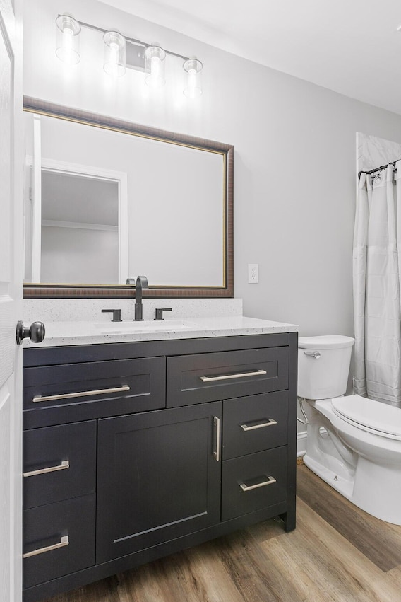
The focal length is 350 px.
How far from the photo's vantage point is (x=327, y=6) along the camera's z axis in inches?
65.2

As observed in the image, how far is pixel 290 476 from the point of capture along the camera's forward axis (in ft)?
5.08

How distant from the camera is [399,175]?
2136 millimetres

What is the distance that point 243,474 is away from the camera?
1.43 metres

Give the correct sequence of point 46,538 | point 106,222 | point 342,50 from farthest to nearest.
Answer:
point 342,50 > point 106,222 > point 46,538

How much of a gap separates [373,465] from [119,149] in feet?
6.43

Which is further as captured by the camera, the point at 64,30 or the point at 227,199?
the point at 227,199

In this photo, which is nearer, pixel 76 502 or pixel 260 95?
pixel 76 502

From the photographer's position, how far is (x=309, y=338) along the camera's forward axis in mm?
2095

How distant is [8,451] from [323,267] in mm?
2065

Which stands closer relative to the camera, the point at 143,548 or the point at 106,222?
the point at 143,548

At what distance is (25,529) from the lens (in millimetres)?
1061

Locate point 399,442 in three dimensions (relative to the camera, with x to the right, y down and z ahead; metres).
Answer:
(0.87, 0.62, 1.55)

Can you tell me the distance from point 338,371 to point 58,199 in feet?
5.72

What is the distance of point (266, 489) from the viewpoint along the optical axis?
4.88 ft

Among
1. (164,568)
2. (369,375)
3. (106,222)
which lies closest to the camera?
(164,568)

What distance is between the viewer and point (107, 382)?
3.84ft

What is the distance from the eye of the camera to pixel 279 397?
150 centimetres

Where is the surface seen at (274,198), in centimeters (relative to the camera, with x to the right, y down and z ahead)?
(45, -63, 210)

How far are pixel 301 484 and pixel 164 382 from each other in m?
1.21

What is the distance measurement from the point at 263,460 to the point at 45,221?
4.61 feet

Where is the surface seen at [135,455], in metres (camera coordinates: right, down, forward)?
(-0.23, 0.54, 1.22)

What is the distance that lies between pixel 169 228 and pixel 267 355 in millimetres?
819
